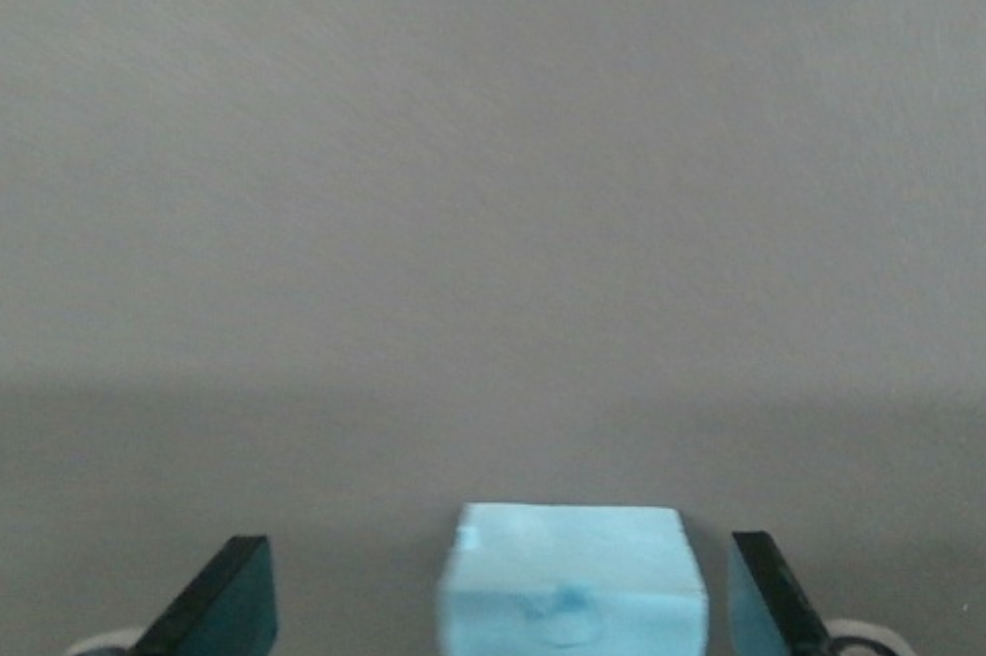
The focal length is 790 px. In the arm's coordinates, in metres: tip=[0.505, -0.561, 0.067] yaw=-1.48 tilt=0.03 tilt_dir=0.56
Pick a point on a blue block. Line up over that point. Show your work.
Blue block: at (568, 628)
Spot straight below the gripper: (523, 480)
Gap right in the image ≈ 0.013 m
Gap up in the image ≈ -0.020 m
Image right, in the arm's axes = (cos(yaw), sin(yaw)) = (cos(-1.48), sin(-1.48)) = (0.091, -0.996)
Image up, in the arm's axes = (-sin(yaw), cos(yaw)) = (0.996, 0.091)
Move = gap right * image right + gap up * image up = 0.013 * (0.091, -0.996) + (-0.020) * (0.996, 0.091) = (-0.019, -0.015) m
Target = tip + move = (0.505, -0.561) + (-0.019, -0.015) = (0.486, -0.576) m
Length of the move = sqrt((-0.019)^2 + (-0.015)^2) = 0.024 m
Lined up before moving (within 0.02 m)? 0.024 >= 0.02, so no
